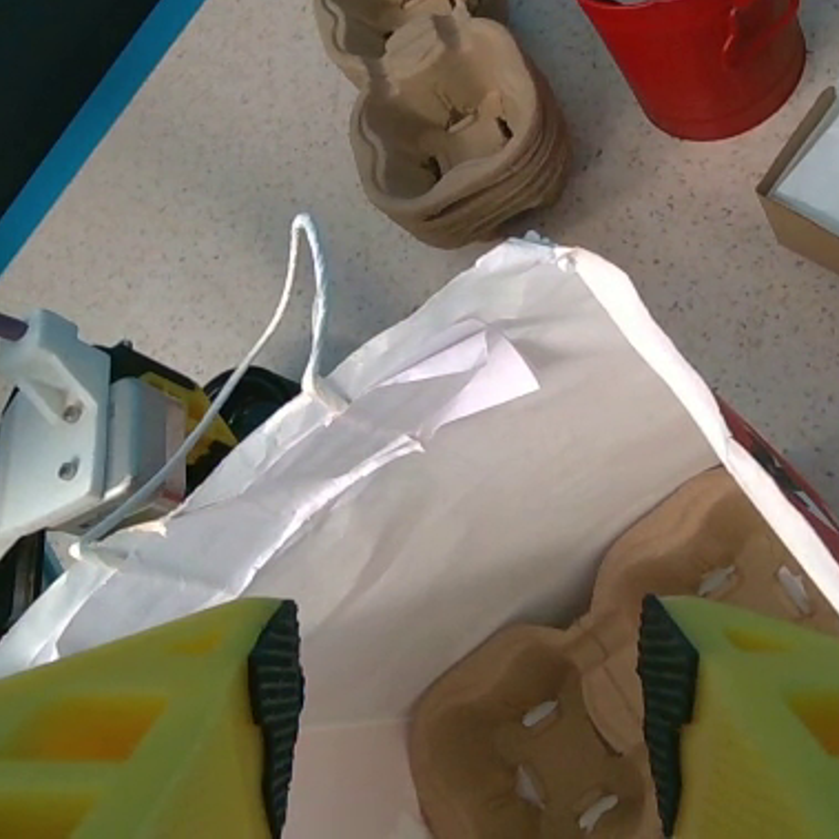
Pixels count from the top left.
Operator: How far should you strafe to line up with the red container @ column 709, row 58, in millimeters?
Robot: 115 millimeters right
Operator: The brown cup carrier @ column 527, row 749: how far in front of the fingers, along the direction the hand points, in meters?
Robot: ~0.197 meters
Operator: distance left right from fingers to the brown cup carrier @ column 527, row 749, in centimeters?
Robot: 3.1 centimeters right
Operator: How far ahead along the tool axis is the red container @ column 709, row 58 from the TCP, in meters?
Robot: ~0.346 meters
